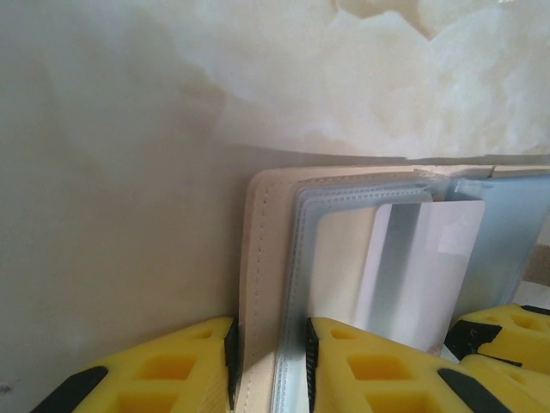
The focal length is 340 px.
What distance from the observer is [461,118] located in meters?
0.113

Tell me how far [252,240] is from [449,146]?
7.8cm

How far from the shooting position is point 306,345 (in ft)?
0.301

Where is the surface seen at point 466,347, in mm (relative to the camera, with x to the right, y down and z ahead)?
(83, 58, 141)

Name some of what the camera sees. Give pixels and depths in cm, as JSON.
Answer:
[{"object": "card holder", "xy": [262, 258], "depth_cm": 8.5}, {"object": "white card", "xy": [425, 275], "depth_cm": 12.1}]

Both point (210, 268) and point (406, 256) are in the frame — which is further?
point (406, 256)

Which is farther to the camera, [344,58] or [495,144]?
[495,144]

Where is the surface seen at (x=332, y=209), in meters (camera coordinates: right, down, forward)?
(0.017, 0.000, 0.089)

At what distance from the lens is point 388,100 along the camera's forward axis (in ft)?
0.308

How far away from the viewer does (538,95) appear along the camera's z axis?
0.432 feet

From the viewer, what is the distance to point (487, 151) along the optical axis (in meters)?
0.127

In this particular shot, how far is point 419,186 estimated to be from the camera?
4.29 inches

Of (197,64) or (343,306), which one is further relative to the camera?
(343,306)

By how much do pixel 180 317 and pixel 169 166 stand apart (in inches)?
1.50

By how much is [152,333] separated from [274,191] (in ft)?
0.148

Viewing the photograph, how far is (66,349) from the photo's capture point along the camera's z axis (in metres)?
0.072

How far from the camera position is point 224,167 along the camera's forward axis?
7.6cm

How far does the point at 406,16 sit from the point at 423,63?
0.048ft
